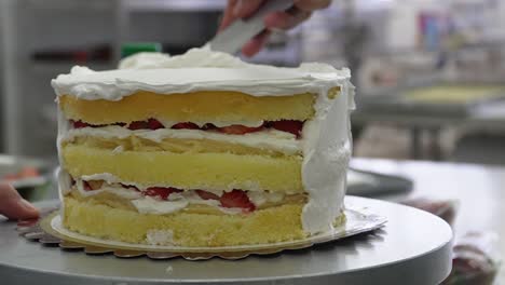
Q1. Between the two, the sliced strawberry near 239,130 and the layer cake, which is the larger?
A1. the layer cake

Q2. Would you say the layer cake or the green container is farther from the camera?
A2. the green container

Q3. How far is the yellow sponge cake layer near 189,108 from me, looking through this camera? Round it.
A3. roughly 0.92 metres

